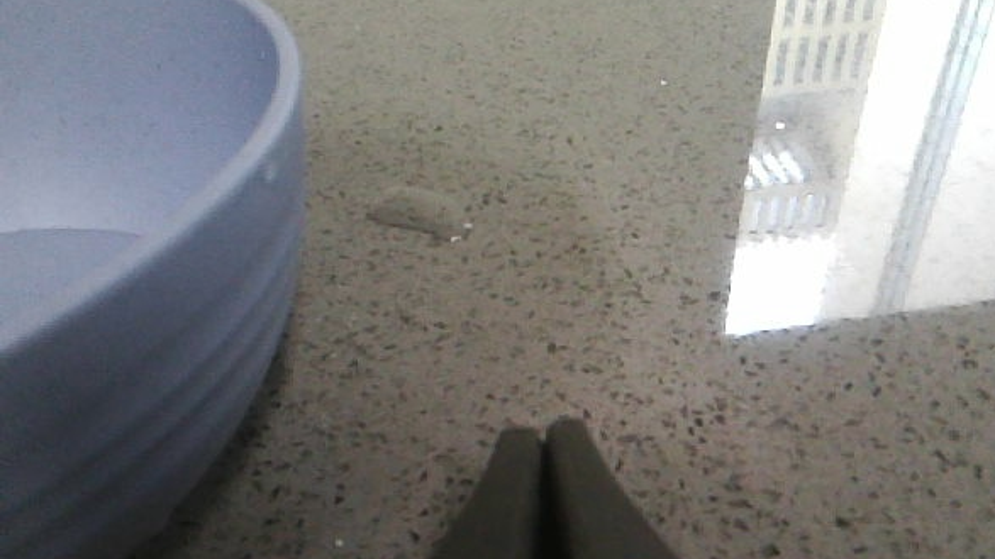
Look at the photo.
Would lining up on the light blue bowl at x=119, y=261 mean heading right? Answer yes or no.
No.
